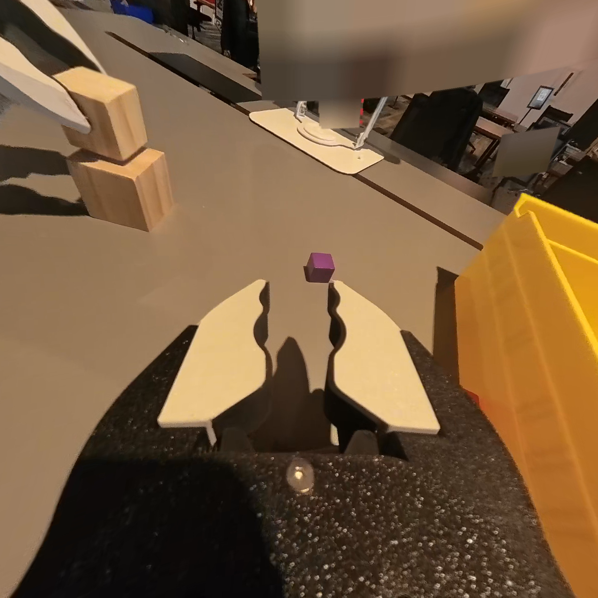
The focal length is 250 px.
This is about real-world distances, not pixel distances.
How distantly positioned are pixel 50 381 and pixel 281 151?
39.4 centimetres

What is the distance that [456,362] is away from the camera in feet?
0.729

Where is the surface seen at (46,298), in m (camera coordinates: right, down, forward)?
(-0.172, 0.000, 0.171)

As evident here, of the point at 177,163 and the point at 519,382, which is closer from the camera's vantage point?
the point at 519,382

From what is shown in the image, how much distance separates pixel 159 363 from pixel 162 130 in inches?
15.58

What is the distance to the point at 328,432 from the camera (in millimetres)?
162

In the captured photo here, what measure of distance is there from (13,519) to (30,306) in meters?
0.119

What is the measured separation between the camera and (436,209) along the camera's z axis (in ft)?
1.323

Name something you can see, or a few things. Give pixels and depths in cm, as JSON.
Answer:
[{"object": "small purple cube", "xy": [318, 267], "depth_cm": 22.5}, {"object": "yellow bin", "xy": [533, 323], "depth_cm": 15.3}, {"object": "held cube", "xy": [106, 119], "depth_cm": 17.0}]

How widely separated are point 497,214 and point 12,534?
639 millimetres

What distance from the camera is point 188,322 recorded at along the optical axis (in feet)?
0.607

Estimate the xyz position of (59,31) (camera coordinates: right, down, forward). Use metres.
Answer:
(-0.159, -0.178, 0.167)

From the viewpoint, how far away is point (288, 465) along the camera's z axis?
0.166ft

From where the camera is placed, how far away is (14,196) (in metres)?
0.216

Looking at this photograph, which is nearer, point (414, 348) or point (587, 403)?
point (414, 348)

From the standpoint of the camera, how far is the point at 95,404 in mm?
141

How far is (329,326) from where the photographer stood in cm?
21.3

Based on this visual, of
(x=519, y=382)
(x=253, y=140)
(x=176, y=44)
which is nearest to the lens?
(x=519, y=382)
